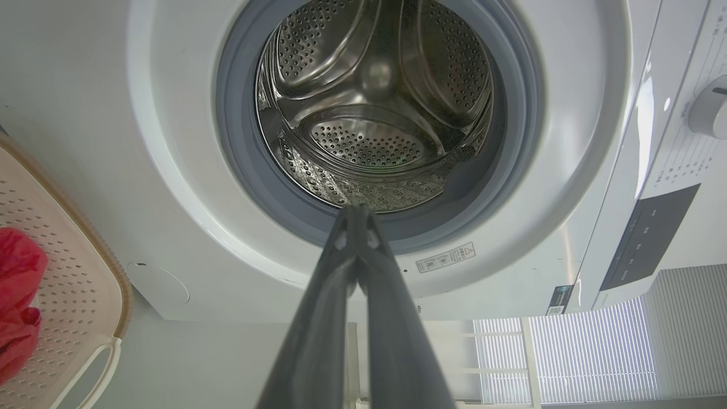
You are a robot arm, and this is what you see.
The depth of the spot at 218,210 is 0.389 meters.
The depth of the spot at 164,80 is 0.297 meters.
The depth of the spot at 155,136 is 0.324 meters.
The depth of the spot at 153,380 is 0.528 meters.
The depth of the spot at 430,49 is 0.580 meters.
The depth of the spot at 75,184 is 0.368 meters.
